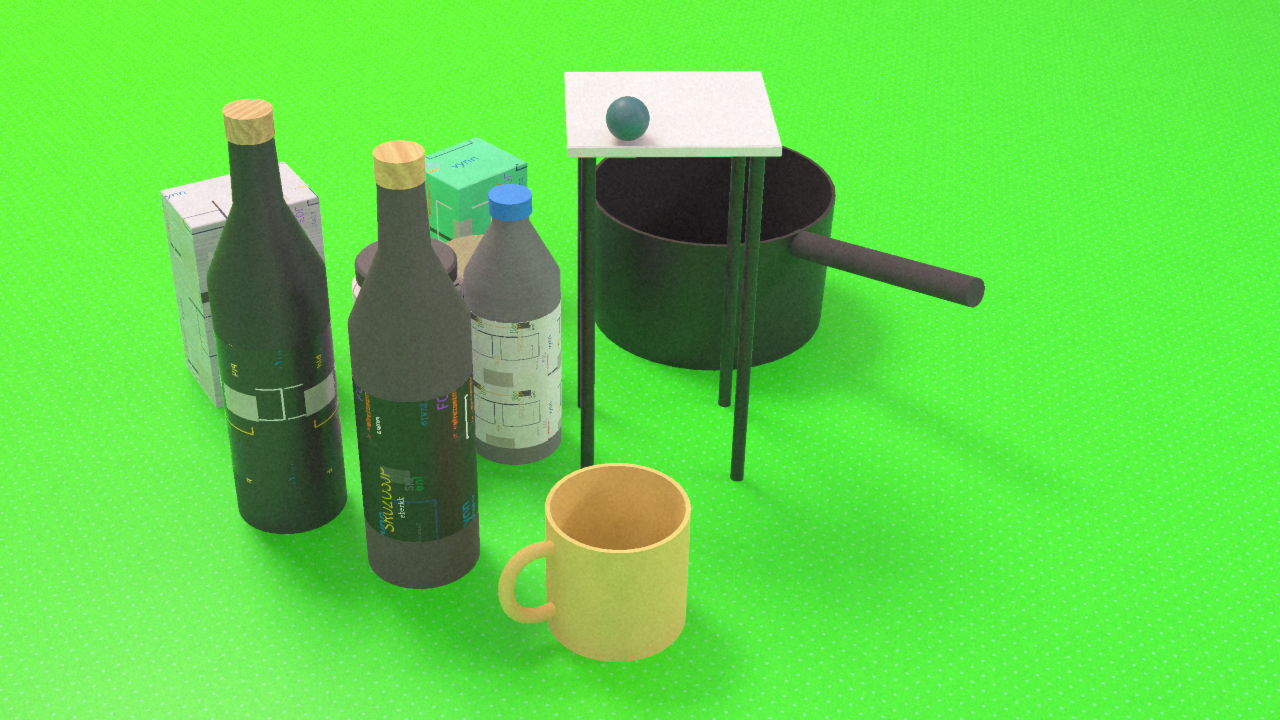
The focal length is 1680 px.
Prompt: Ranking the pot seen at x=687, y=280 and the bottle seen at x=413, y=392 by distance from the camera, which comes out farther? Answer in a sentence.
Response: Out of the pot seen at x=687, y=280 and the bottle seen at x=413, y=392, the one further from the camera is the pot.

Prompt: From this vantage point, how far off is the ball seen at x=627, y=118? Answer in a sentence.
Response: The picture puts the ball seen at x=627, y=118 at a depth of 104.5 cm.

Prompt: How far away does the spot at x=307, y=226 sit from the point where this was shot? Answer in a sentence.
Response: The distance from the camera to the spot at x=307, y=226 comes out to 124.4 cm.

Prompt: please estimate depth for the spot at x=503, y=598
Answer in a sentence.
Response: The camera sees the spot at x=503, y=598 at a depth of 103.3 cm.

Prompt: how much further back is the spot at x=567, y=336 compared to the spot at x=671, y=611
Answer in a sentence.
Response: The depth gap between the spot at x=671, y=611 and the farther spot at x=567, y=336 is 32.2 cm.

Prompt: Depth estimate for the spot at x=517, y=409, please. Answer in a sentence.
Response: Along the camera's viewing axis, the spot at x=517, y=409 is 120.0 cm out.

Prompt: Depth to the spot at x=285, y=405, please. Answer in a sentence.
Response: The spot at x=285, y=405 is at a depth of 109.8 cm.

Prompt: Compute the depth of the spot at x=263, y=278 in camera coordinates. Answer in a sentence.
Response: The spot at x=263, y=278 sits 105.1 cm from the camera.

